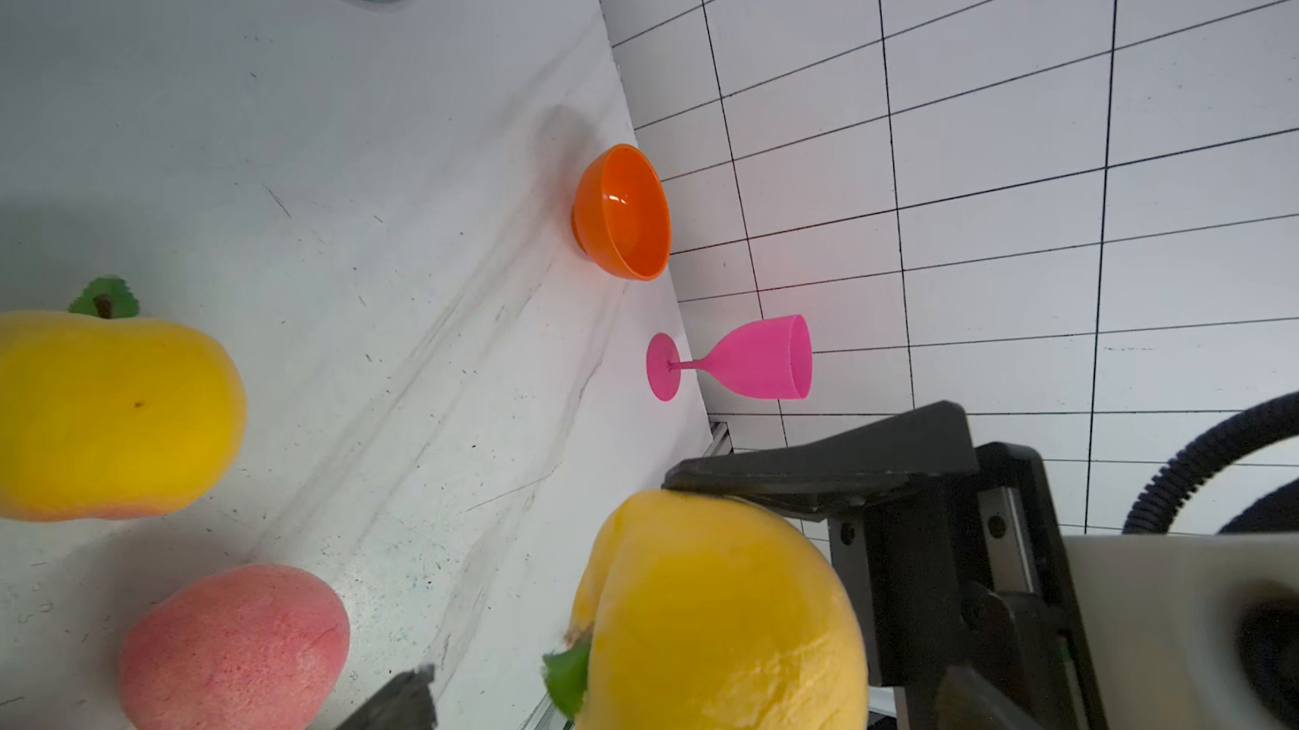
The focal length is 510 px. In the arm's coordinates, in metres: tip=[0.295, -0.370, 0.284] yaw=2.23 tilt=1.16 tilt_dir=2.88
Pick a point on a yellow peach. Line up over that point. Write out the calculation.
Yellow peach: pixel (717, 669)
Where the gripper would land: (139, 565)
Offset right in the picture ≈ 0.003 m
Offset up in the picture ≈ 0.004 m
Picture right, in the arm's axes = (cos(yaw), sin(yaw)) = (cos(2.23), sin(2.23)) = (-0.612, 0.790)
Picture up, in the arm's axes = (-sin(yaw), cos(yaw)) = (-0.790, -0.612)
Move = offset right × picture right + offset up × picture up = 0.003 × (-0.612, 0.790) + 0.004 × (-0.790, -0.612) = (-0.005, 0.000) m
New position = tip + move = (0.295, -0.370) + (-0.005, 0.000) = (0.290, -0.370) m
Distance to move = √((-0.005)² + 0.000²) = 0.005 m
Already lined up (within 0.02 m)? 0.005 < 0.02, so yes
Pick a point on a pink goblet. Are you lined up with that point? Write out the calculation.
Pink goblet: pixel (757, 357)
Where the gripper would land: (139, 565)
Offset right in the picture ≈ 0.388 m
Offset up in the picture ≈ 0.138 m
Picture right, in the arm's axes = (cos(yaw), sin(yaw)) = (cos(2.23), sin(2.23)) = (-0.612, 0.790)
Picture up, in the arm's axes = (-sin(yaw), cos(yaw)) = (-0.790, -0.612)
Move = offset right × picture right + offset up × picture up = 0.388 × (-0.612, 0.790) + 0.138 × (-0.790, -0.612) = (-0.346, 0.222) m
New position = tip + move = (0.295, -0.370) + (-0.346, 0.222) = (-0.051, -0.148) m
Distance to move = √((-0.346)² + 0.222²) = 0.411 m
Lined up (within 0.02 m)? 0.411 ≥ 0.02, so no
